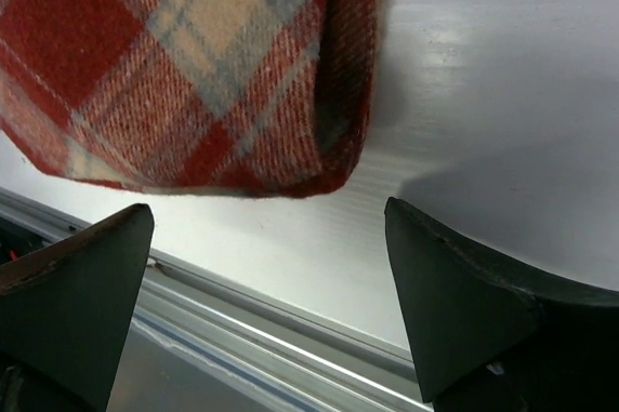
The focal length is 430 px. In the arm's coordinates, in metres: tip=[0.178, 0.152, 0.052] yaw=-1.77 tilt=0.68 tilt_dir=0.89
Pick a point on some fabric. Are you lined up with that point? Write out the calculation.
Fabric: at (156, 41)
Spot straight below the gripper: (308, 175)
Offset right in the image ≈ -0.036 m
Offset up in the image ≈ 0.056 m
Image right, in the arm's axes = (cos(yaw), sin(yaw)) = (cos(-1.77), sin(-1.77)) = (-0.198, -0.980)
Image up, in the arm's axes = (-sin(yaw), cos(yaw)) = (0.980, -0.198)
Move = offset right × image right + offset up × image up = -0.036 × (-0.198, -0.980) + 0.056 × (0.980, -0.198) = (0.062, 0.024) m
Target = tip + move = (0.178, 0.152) + (0.062, 0.024) = (0.240, 0.176) m
Distance to move = √(0.062² + 0.024²) = 0.066 m
Lined up (within 0.02 m)? 0.066 ≥ 0.02, so no
